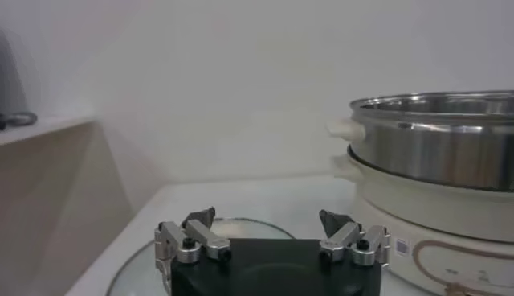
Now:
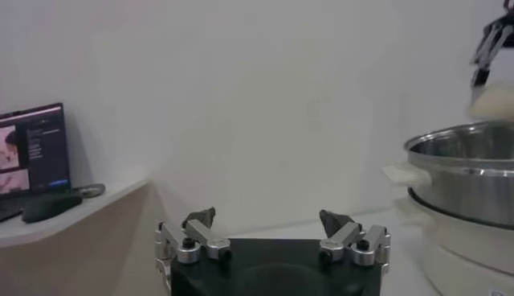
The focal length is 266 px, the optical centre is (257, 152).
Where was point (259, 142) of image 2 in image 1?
[217, 91]
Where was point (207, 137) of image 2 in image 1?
[161, 78]
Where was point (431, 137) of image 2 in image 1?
[378, 101]
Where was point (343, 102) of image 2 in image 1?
[307, 60]
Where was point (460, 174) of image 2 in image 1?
[394, 128]
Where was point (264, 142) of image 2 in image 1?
[222, 92]
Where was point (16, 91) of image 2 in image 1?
out of view
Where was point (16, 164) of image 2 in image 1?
out of view
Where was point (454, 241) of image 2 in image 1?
[378, 195]
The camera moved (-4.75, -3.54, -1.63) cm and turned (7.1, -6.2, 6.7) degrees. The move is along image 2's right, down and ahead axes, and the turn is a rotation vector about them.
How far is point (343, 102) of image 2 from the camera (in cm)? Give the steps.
Same point in image 1: (307, 60)
Lens distortion: small
With the camera's turn undone = (307, 60) rotated by (-7.1, 6.2, -6.7) degrees = (326, 87)
Parallax in x = 326 − 343 = -17 px
Pixels from centre = 326 − 257 = 69 px
Depth = (focal length × move right − pixels from centre × move ahead) / parallax = (266 × (-4.75) − 69 × (-1.63)) / (-17) = (-1263.5 − (-112.47)) / (-17) = -1151.03 / (-17) = 67.7 cm
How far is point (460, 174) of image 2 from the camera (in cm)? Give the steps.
Same point in image 1: (394, 128)
Lens distortion: small
With the camera's turn undone = (394, 128) rotated by (-7.1, 6.2, -6.7) degrees = (429, 142)
Parallax in y = 142 − 174 = -32 px
Pixels from centre = 142 − 152 = -10 px
Depth = (focal length × move down − pixels from centre × move ahead) / parallax = (266 × (-3.54) − (-10) × (-1.63)) / (-32) = (-941.64 − 16.3) / (-32) = -957.94 / (-32) = 29.9 cm
